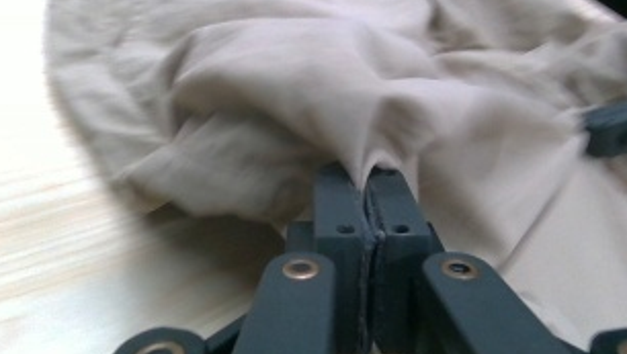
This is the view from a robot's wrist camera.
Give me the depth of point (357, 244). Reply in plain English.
Measured from the camera, point (357, 244) is 79 mm away.
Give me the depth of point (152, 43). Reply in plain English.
Measured from the camera, point (152, 43) is 211 mm away.
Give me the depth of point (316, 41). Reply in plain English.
Measured from the camera, point (316, 41) is 126 mm away.
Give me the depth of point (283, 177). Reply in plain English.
Measured from the camera, point (283, 177) is 115 mm away.
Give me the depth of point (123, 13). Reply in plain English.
Measured from the camera, point (123, 13) is 221 mm away.
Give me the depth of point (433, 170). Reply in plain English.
Measured from the camera, point (433, 170) is 131 mm away.
